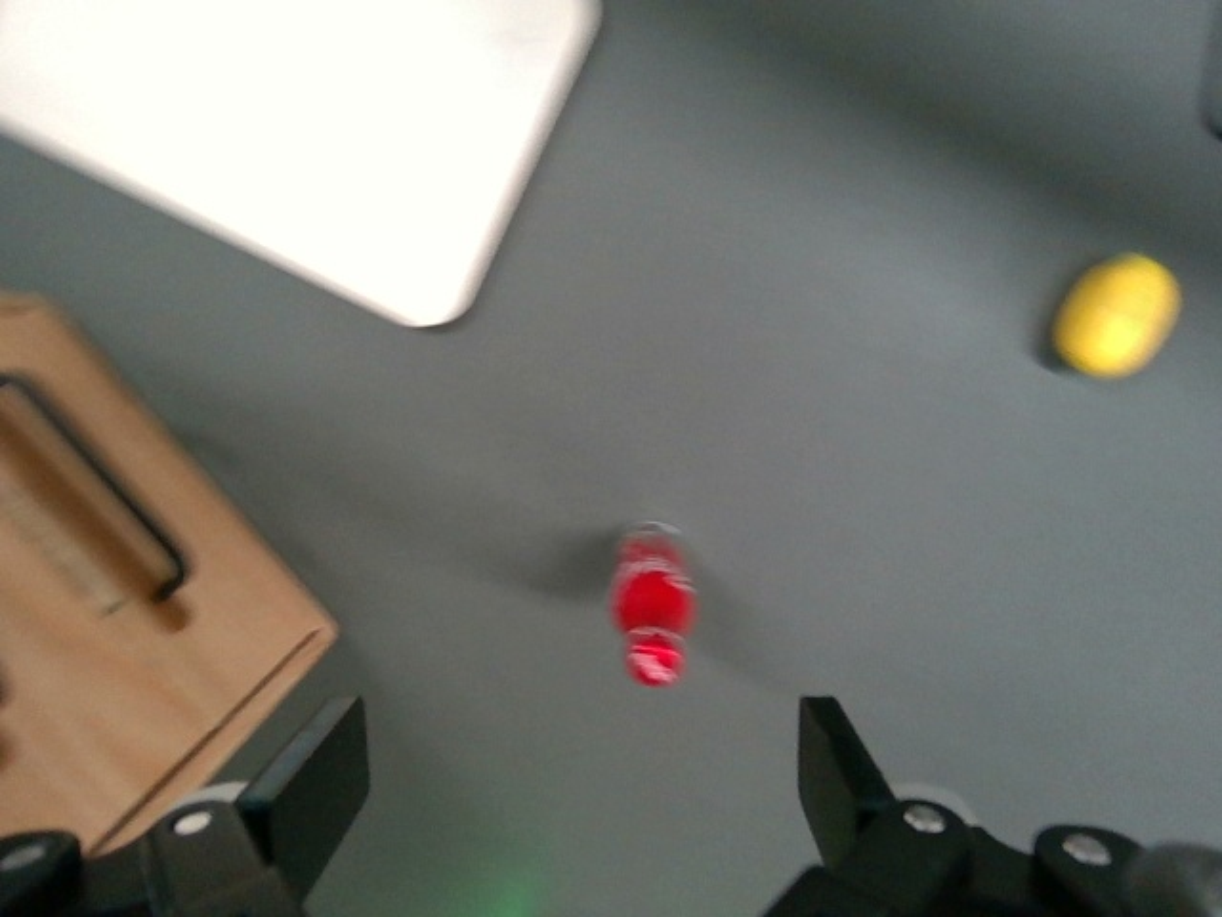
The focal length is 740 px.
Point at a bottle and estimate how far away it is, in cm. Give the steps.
Pixel: (652, 587)
Opposite edges: (611, 604), (694, 604)
Apparent size = 694 − 611 = 83 px
True size ≈ 5.3 cm
Distance from the camera = focal length × true size ÷ apparent size = 740 × 5.3 ÷ 83 = 47.3 cm
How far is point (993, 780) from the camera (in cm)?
63.9
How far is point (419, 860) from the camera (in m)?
0.658
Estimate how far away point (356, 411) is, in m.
0.567
